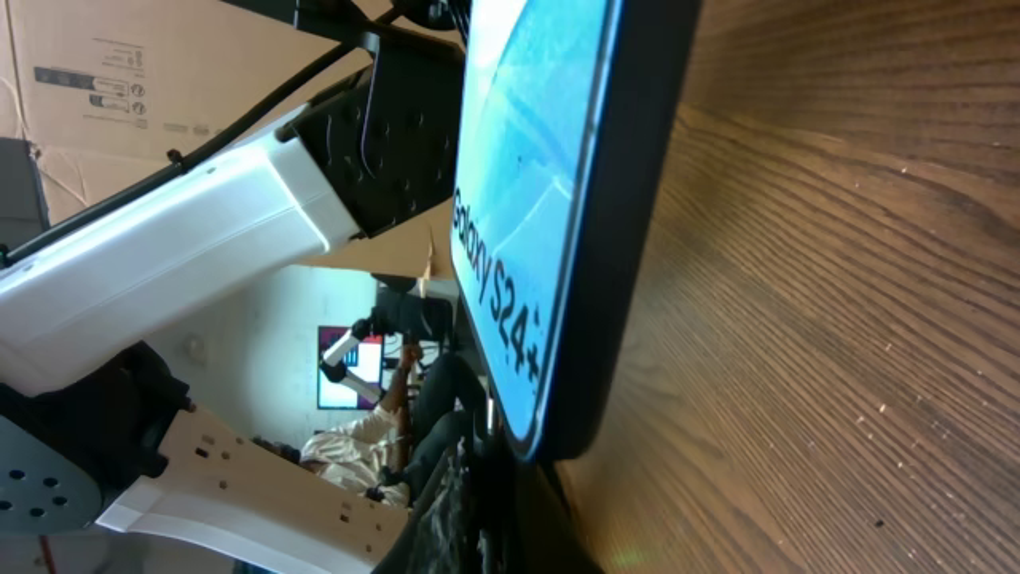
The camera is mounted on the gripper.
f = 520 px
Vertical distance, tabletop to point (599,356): 15.9 centimeters
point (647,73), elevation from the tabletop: 16.0 centimeters
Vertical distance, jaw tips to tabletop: 15.7 centimeters
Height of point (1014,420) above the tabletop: 0.0 centimeters
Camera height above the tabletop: 18.0 centimeters
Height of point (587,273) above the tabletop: 16.2 centimeters
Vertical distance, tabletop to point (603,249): 16.1 centimeters
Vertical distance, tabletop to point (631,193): 15.9 centimeters
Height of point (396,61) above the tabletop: 18.2 centimeters
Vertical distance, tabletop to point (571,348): 16.2 centimeters
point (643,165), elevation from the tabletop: 15.9 centimeters
